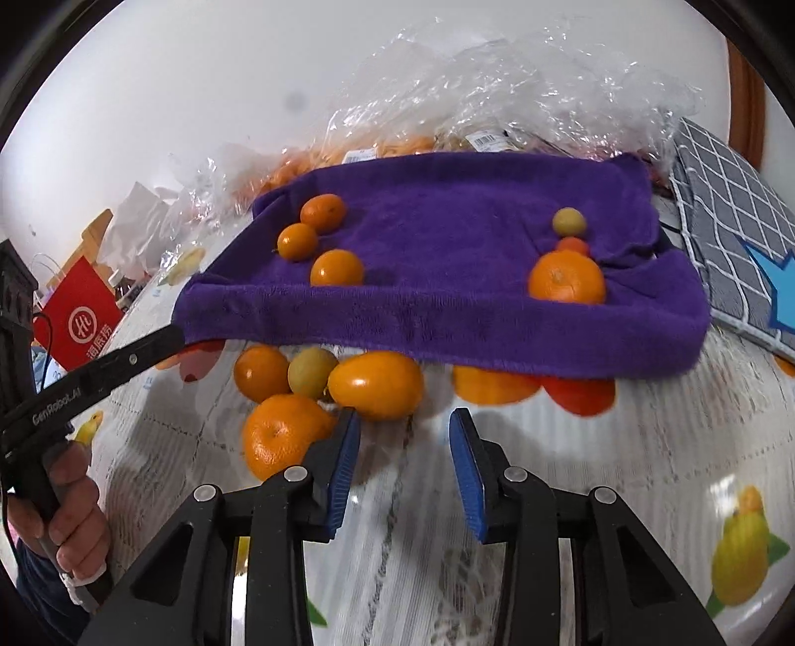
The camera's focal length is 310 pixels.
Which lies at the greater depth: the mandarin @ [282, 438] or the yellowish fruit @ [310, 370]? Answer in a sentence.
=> For the mandarin @ [282, 438] versus the yellowish fruit @ [310, 370], the deeper object is the yellowish fruit.
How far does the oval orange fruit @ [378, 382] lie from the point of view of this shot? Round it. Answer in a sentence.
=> The oval orange fruit @ [378, 382] is at a depth of 5 in.
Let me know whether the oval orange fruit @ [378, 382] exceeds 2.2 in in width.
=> no
